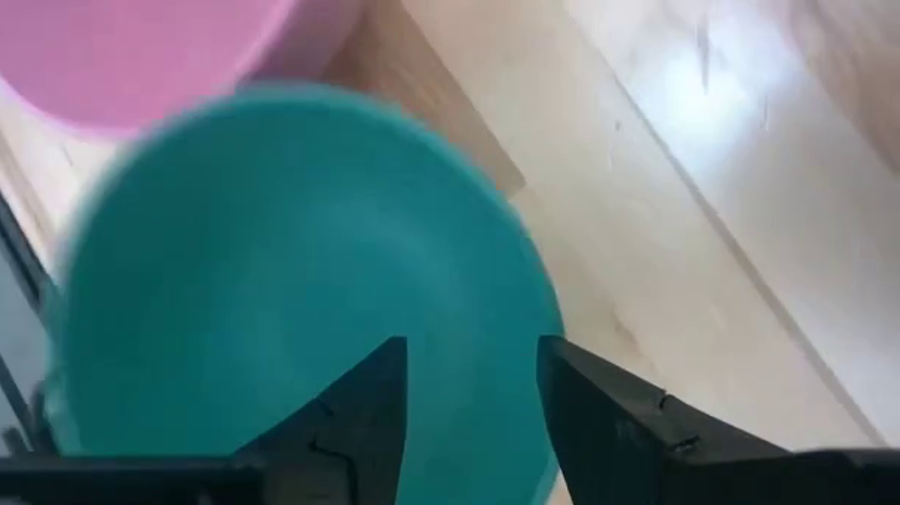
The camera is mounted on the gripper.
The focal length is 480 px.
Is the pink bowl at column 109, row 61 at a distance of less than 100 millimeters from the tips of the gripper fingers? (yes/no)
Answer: No
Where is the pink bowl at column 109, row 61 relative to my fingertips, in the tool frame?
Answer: Left by 127 millimeters; up by 66 millimeters; forward by 94 millimeters
